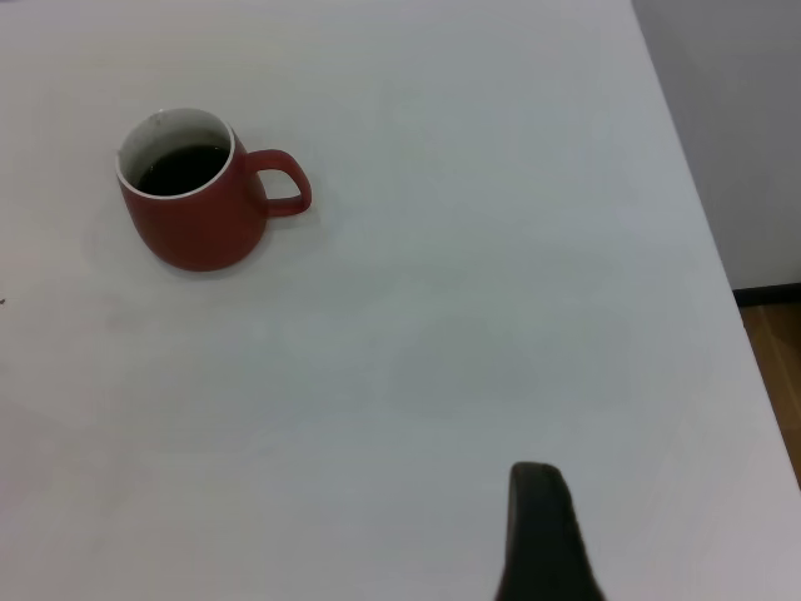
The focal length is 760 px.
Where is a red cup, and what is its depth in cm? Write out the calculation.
Pixel: (207, 228)
Edge pixels: (154, 116), (254, 246)
Size in the image = √((254 − 154)² + (246 − 116)²) = 164 px
True size ≈ 11.1 cm
Depth = focal length × true size ÷ size in the image = 760 × 11.1 ÷ 164 = 51.4 cm
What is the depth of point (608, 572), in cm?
44.9
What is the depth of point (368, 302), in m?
0.541
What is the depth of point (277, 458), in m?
0.487
